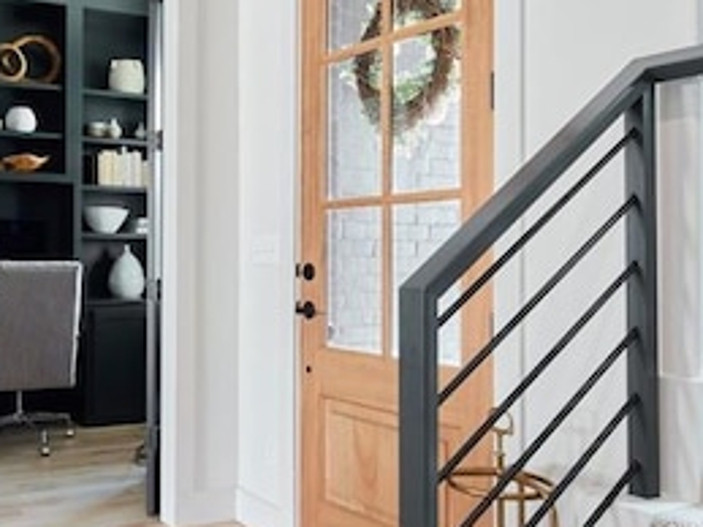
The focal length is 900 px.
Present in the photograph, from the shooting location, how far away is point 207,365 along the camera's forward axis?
11.4 ft

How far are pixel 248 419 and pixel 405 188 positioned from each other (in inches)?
47.7

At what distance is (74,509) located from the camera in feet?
11.7

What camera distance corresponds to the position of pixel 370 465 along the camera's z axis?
2942 millimetres

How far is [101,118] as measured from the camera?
5.63 meters

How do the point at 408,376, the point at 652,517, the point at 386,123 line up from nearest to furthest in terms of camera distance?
1. the point at 408,376
2. the point at 652,517
3. the point at 386,123

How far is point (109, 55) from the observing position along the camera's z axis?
5.73m

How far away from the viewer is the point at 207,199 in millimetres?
3434

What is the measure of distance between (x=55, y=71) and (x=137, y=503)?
9.42ft

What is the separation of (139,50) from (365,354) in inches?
145

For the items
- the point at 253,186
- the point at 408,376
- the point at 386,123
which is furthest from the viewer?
the point at 253,186

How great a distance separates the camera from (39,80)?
5310 millimetres

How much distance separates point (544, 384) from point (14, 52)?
4053mm

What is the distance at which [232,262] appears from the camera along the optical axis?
3.50 meters

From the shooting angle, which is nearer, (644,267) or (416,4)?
(644,267)

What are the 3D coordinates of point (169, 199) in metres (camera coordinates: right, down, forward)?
(-0.70, -0.24, 3.36)

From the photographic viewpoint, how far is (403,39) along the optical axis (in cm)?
278

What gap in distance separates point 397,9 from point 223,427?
5.63ft

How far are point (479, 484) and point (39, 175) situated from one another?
363cm

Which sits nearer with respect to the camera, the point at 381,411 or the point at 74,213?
the point at 381,411

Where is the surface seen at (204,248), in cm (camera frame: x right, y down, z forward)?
(-57, -6, 343)

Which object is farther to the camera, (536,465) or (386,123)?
(386,123)

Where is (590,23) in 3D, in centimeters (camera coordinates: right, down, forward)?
(55, -57, 224)
